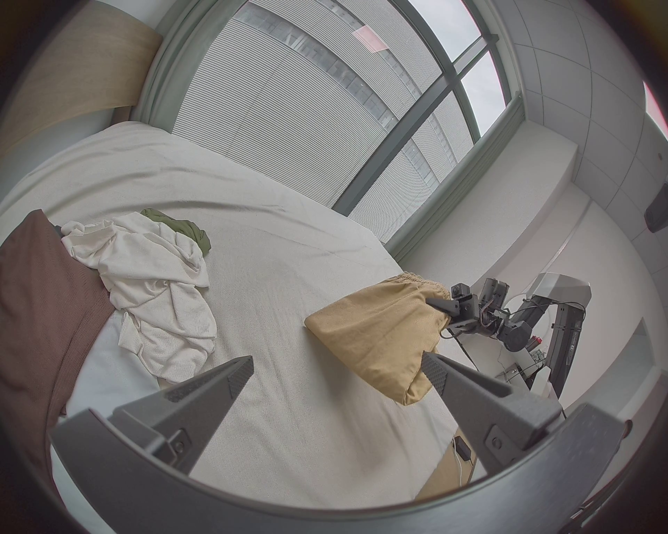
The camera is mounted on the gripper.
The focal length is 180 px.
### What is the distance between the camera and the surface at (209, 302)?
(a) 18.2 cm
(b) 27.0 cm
b

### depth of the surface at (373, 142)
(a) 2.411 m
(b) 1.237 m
b

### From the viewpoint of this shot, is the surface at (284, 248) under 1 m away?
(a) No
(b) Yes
b

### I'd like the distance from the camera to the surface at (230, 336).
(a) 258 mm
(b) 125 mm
a

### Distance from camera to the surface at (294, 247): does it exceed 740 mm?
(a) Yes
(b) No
b

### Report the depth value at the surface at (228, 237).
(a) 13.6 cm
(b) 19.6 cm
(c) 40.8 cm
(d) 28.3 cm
c

